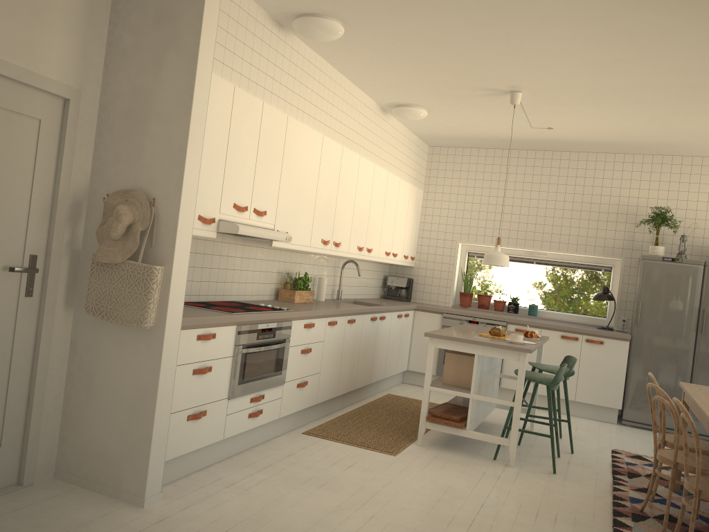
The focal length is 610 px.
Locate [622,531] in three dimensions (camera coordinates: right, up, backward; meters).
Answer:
(1.49, -1.50, -3.41)

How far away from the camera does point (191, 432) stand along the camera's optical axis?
3405mm

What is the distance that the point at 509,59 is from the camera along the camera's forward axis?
4.40 meters

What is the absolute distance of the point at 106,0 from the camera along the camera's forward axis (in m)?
3.24

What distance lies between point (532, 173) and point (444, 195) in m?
1.07

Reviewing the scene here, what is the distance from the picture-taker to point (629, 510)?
3.74 meters

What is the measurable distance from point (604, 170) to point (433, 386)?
3.73 metres

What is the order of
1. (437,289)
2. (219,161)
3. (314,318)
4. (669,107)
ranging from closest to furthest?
(219,161) < (314,318) < (669,107) < (437,289)

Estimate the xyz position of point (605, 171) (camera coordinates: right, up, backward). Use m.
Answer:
(2.83, 1.02, -6.93)

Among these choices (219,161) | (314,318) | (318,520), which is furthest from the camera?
(314,318)

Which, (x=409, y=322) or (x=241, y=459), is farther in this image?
(x=409, y=322)

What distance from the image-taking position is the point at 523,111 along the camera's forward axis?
5660 mm

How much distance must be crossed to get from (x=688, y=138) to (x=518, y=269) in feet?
7.61

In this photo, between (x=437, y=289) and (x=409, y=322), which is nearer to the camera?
(x=409, y=322)

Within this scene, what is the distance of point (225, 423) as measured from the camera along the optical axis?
371cm

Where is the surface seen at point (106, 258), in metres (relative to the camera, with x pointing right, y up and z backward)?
(-1.23, 0.02, -3.06)

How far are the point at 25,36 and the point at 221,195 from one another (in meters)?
1.35

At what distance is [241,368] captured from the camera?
378 centimetres

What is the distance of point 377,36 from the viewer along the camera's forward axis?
4248 mm

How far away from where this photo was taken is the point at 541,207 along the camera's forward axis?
7173 millimetres

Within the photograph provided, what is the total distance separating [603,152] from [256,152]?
4.51 m

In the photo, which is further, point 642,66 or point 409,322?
point 409,322

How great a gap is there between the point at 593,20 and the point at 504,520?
2912 millimetres
